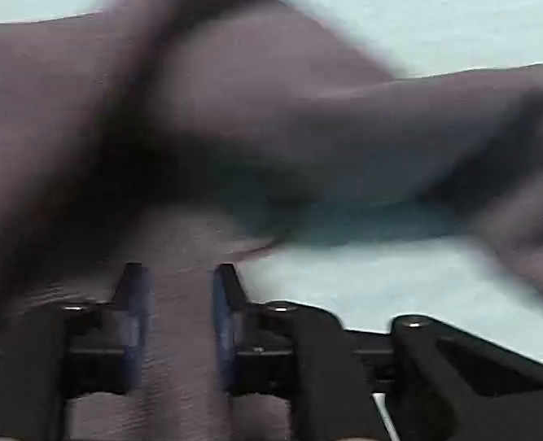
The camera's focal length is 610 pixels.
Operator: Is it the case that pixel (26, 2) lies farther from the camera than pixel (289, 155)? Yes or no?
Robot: yes
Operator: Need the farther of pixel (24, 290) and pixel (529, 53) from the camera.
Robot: pixel (529, 53)
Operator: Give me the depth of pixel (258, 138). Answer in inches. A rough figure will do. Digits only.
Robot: 7
